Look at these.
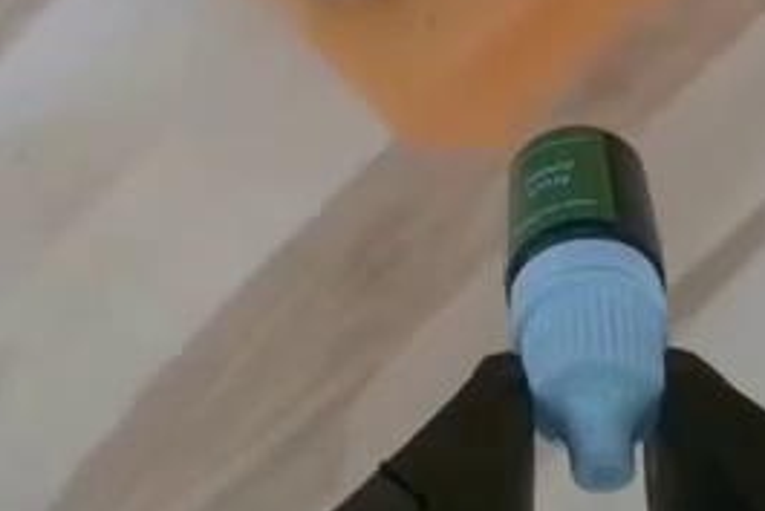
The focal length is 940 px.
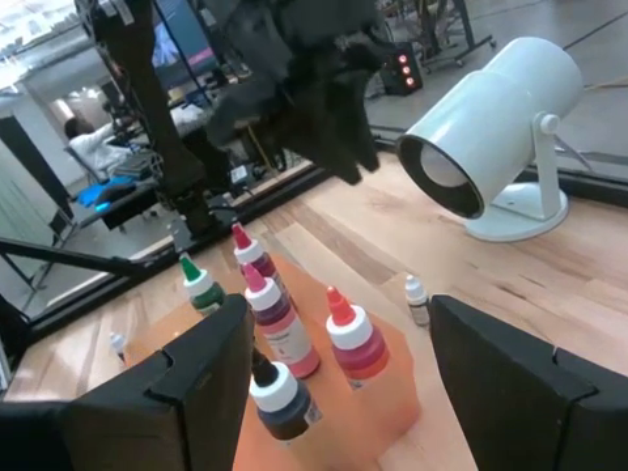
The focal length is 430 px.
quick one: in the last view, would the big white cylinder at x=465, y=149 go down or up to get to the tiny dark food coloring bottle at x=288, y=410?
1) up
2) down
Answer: 2) down
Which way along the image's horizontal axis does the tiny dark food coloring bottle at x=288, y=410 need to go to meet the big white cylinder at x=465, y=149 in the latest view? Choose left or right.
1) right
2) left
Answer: 1) right
